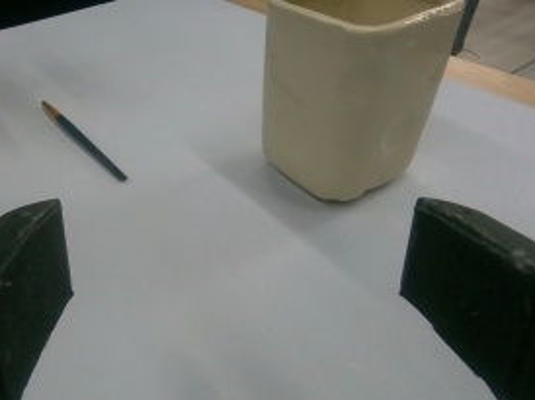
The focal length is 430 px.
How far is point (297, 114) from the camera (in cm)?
24.4
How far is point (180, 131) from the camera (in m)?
0.340
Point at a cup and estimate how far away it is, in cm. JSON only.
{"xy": [358, 53], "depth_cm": 19.8}
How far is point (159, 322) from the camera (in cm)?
21.2
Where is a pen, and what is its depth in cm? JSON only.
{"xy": [55, 116], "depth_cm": 35.5}
